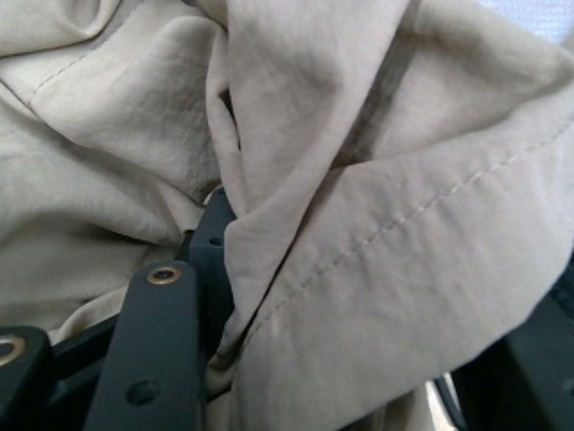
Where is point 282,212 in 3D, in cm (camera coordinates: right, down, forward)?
(-0.1, 0.0, 7.2)

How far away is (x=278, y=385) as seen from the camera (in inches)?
2.61

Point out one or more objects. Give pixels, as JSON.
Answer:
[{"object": "garment", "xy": [85, 135]}]

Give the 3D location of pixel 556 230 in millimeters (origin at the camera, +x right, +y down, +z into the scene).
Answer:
(41, 2, 58)

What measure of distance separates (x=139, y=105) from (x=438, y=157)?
0.273 ft

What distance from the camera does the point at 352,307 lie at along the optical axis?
6.1 cm

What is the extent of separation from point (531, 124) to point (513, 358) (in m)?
0.04

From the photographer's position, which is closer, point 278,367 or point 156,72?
point 278,367

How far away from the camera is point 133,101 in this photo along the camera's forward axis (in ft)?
0.35

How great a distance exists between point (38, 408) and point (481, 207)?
0.235 feet

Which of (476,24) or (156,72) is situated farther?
(156,72)

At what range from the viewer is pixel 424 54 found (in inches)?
2.80

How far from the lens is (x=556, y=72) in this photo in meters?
0.06

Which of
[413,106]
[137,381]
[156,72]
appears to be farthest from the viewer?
[156,72]

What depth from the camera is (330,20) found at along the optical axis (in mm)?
70

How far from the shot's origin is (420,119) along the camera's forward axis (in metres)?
0.07

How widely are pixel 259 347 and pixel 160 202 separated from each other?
6.7 centimetres

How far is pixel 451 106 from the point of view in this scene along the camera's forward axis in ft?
0.23
